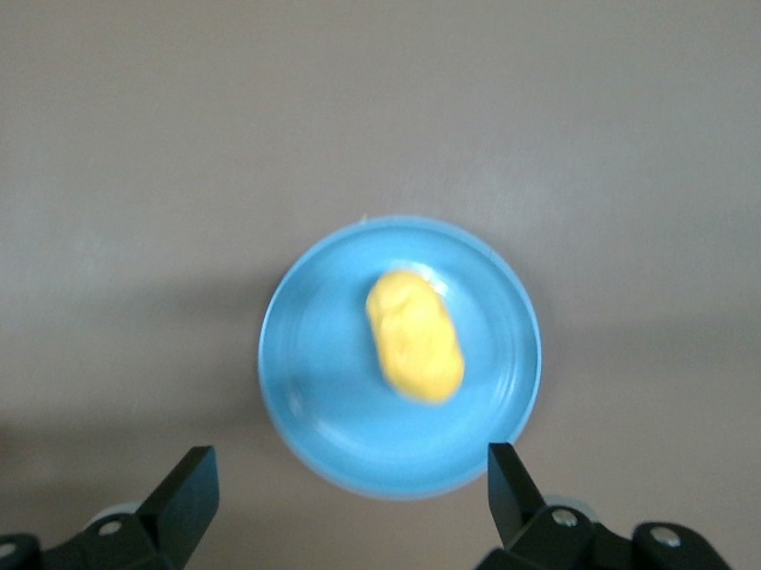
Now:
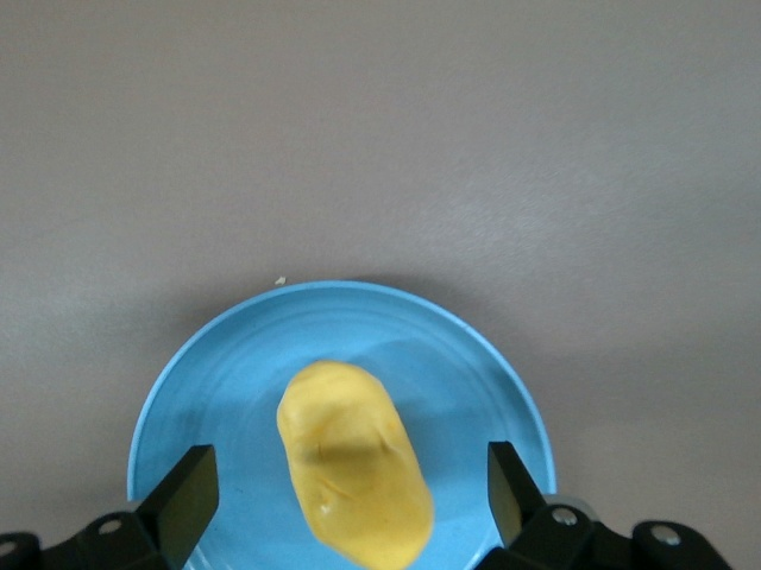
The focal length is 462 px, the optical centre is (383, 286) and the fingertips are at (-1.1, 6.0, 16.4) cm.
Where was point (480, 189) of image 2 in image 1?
[504, 163]
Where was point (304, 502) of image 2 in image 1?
[387, 353]
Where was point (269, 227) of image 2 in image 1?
[357, 178]
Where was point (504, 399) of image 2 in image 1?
[512, 309]
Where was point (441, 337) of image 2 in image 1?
[475, 265]
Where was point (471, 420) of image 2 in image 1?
[490, 321]
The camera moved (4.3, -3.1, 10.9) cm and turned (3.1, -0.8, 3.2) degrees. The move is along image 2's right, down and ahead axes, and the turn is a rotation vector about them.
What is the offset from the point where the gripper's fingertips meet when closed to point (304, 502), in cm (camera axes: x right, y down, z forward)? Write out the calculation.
Same point in image 1: (387, 353)
Lens distortion: small
Without the rotation = (387, 353) rotated by (-3.1, 0.8, -3.2) degrees = (398, 378)
Parallax in y = 378 - 502 = -124 px
Pixels from centre = 378 - 286 = 92 px
Depth = (focal length * move down - pixels from centre * move ahead) / parallax = (462 * (-3.1) - 92 * 10.9) / (-124) = (-1432.2 - 1002.8) / (-124) = -2435 / (-124) = 19.6 cm
Right of the camera = (x - centre x) * depth / focal length = (304 - 383) * 19.6 / 462 = -3.4 cm
Down from the camera = (y - centre y) * depth / focal length = (502 - 286) * 19.6 / 462 = 9.2 cm
From the fingertips = (right, down, depth) - fingertips = (-3.4, 9.2, 19.6) - (-1.1, 6.0, 16.4) = (-2.3, 3.2, 3.2) cm
Would the fingertips close on that exact spot? no
